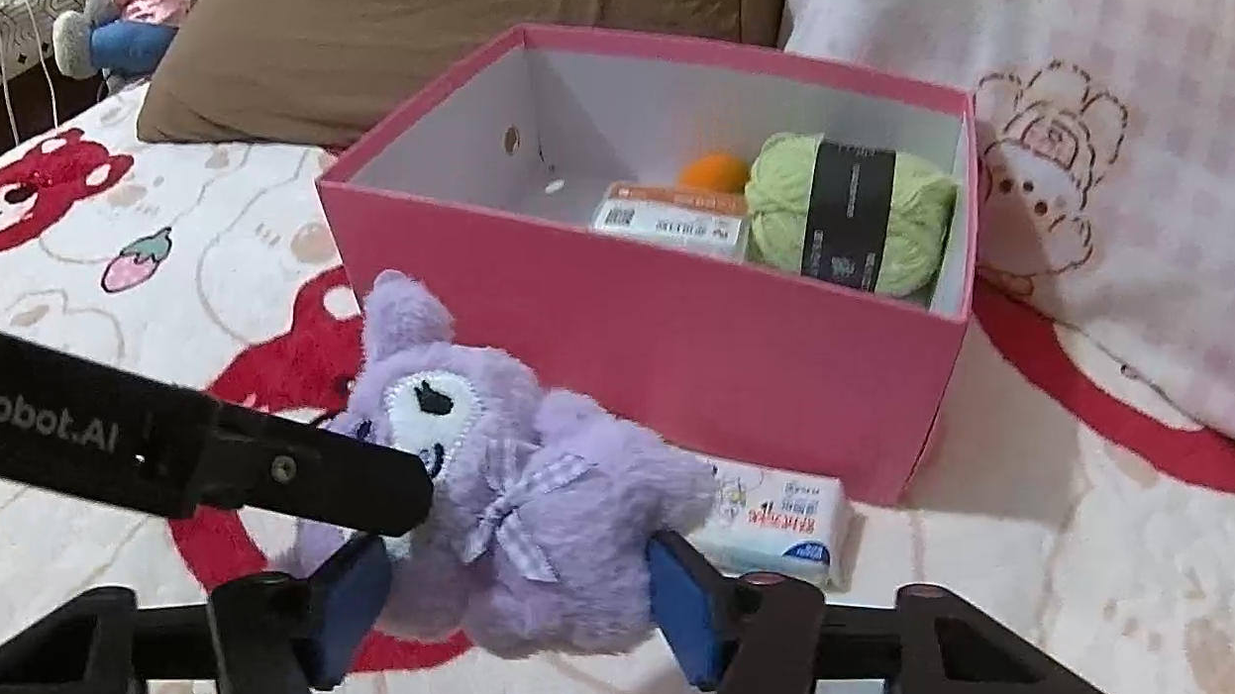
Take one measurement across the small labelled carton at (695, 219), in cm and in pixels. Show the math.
Real span ≈ 8.3 cm
Edge pixels: (600, 202), (748, 229)
Span in pixels = √((748 - 600)² + (229 - 202)²) = 150 px
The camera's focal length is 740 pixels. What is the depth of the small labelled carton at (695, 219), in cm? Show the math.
Depth = focal length × real span / span in pixels = 740 × 8.3 / 150 = 40.9 cm
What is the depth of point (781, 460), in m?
0.29
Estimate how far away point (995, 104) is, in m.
0.32
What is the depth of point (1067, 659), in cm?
20.7
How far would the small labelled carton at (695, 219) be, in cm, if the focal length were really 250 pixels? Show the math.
Depth = focal length × real span / span in pixels = 250 × 8.3 / 150 = 13.8 cm
